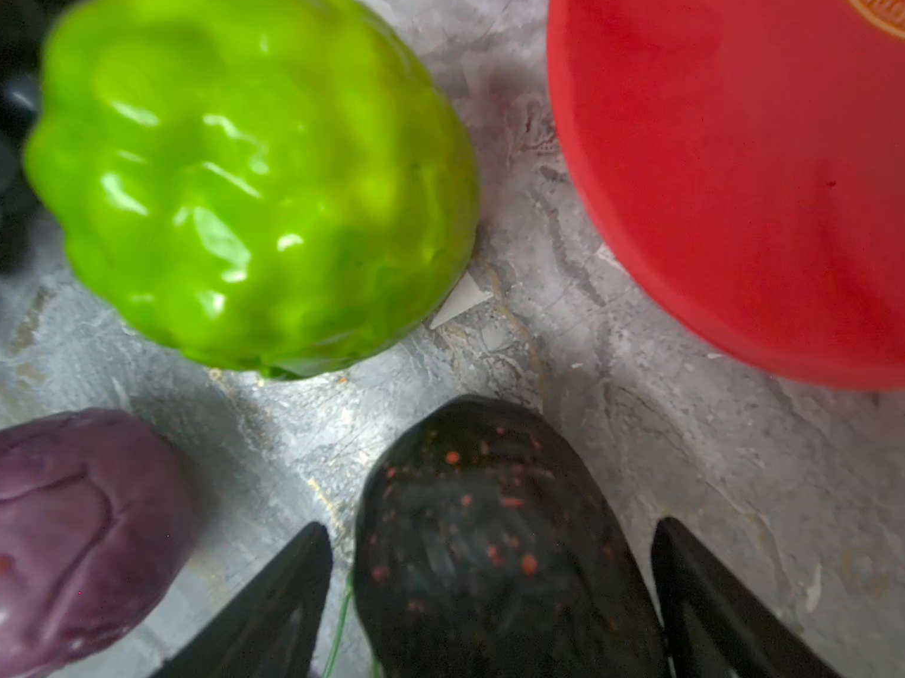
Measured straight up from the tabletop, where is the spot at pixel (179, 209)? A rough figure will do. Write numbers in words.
Seven centimetres
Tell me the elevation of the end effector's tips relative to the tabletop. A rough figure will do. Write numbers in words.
Two centimetres
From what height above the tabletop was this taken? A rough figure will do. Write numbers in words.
Twelve centimetres
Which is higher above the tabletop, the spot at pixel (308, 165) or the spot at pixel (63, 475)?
The spot at pixel (308, 165)
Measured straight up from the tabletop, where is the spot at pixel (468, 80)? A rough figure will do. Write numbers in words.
Zero centimetres
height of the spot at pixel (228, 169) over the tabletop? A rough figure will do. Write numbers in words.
Seven centimetres
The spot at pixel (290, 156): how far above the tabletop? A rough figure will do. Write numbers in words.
Seven centimetres
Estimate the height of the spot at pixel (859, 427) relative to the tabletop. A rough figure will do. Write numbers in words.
Zero centimetres
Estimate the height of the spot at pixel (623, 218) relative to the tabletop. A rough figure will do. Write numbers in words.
Five centimetres
